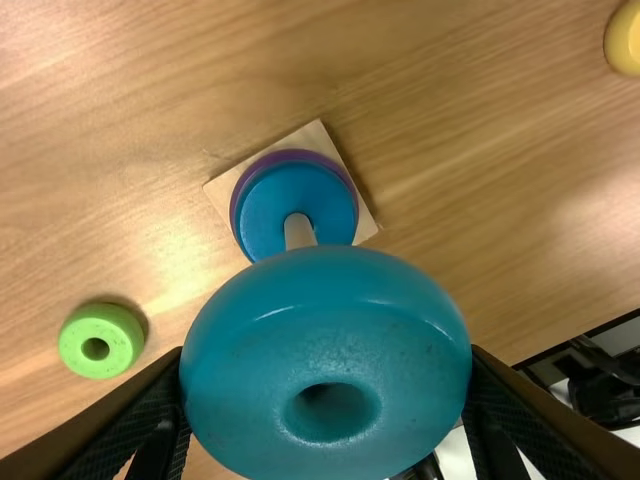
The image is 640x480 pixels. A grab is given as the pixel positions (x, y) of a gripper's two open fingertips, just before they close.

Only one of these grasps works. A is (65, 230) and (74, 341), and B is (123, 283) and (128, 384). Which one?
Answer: B

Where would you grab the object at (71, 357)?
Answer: [[56, 306], [152, 361]]

